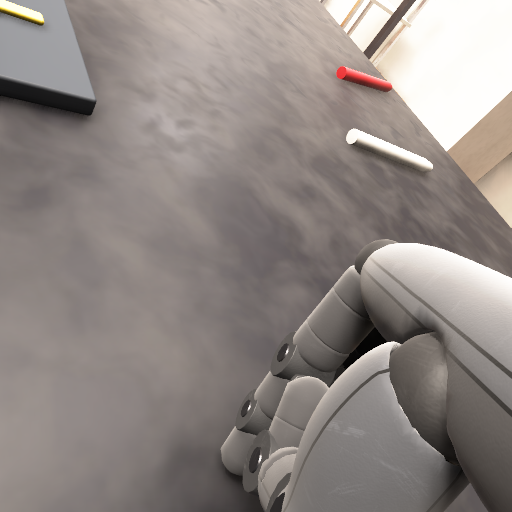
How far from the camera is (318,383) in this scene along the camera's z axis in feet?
0.445

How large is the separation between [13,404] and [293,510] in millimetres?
96

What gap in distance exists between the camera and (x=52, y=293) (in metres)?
0.168

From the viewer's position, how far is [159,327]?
0.185 meters

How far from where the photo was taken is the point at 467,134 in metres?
2.590

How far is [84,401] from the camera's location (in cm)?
14.9

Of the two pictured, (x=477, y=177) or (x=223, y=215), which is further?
(x=477, y=177)

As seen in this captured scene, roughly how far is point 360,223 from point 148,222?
19.4 cm

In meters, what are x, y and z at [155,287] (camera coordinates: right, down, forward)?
(-0.046, 0.014, 0.197)

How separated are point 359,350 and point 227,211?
0.134 metres

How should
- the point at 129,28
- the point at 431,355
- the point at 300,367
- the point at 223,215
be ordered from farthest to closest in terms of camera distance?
the point at 129,28 → the point at 223,215 → the point at 300,367 → the point at 431,355

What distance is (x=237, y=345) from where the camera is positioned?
202mm

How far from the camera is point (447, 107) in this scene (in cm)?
266.2

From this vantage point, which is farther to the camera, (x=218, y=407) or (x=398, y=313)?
(x=218, y=407)

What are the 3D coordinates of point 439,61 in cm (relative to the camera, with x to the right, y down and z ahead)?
(115.3, -122.2, 270.7)

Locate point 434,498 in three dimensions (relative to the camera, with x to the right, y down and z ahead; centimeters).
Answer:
(3.3, 4.4, 7.9)

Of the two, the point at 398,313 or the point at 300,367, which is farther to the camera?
the point at 300,367

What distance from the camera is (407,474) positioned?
0.078 m

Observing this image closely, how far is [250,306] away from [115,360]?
0.079 meters

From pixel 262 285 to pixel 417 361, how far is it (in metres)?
0.160

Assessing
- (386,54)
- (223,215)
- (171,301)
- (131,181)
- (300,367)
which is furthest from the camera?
(386,54)

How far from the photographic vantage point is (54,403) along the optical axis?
0.144 metres

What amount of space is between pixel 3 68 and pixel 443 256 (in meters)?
0.223
